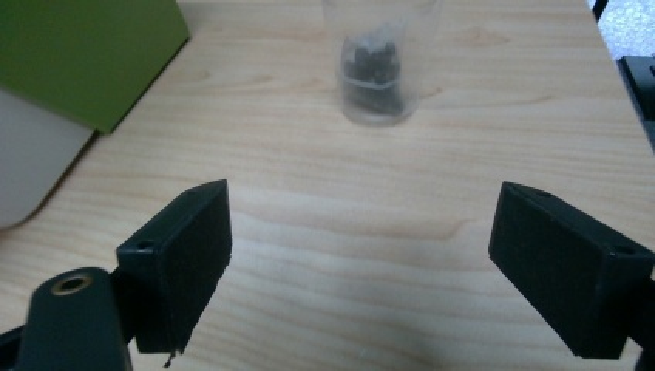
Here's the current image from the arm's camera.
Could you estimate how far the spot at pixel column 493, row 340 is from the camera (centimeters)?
About 12.8cm.
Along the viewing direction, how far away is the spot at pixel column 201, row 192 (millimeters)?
About 87mm.
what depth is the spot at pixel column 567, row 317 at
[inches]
About 2.8in.
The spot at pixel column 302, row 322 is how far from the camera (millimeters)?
About 139mm.
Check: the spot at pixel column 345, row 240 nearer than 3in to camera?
No.
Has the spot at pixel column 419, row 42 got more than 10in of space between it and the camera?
No.
